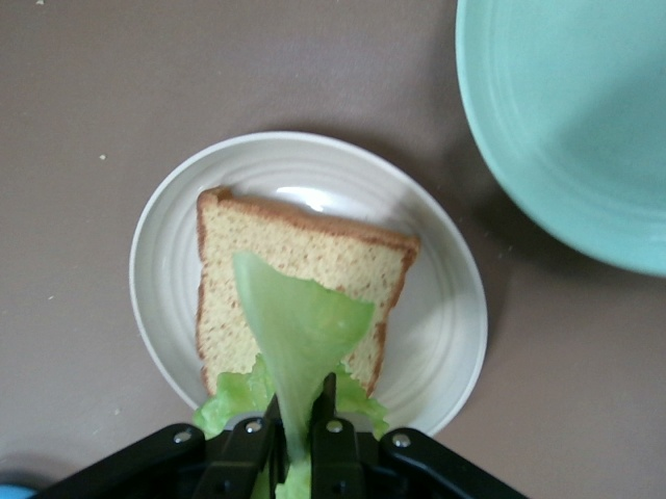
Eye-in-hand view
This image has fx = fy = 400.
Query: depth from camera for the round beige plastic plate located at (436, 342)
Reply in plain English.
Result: The depth is 21.5 cm.
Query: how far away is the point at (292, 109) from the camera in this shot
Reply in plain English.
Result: It's roughly 20.4 cm from the lens.
